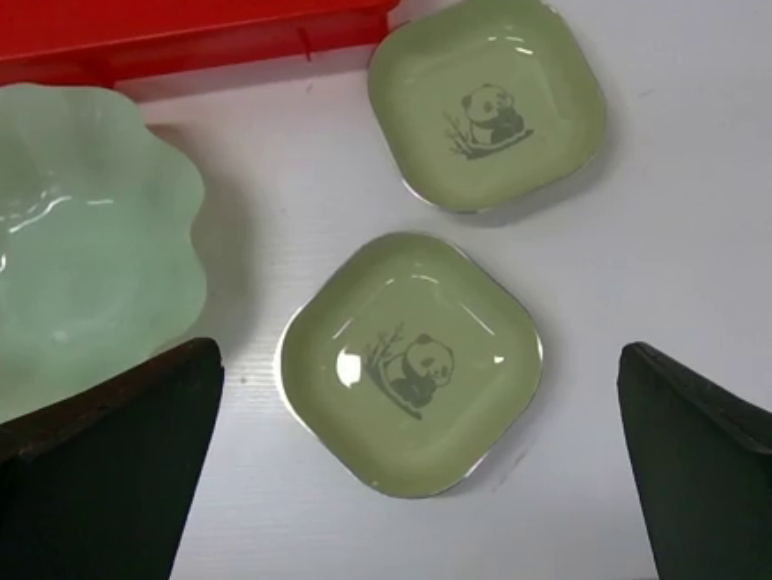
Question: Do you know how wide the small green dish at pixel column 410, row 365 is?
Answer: 14.6 centimeters

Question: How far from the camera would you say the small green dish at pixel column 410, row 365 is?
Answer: 45.2 centimeters

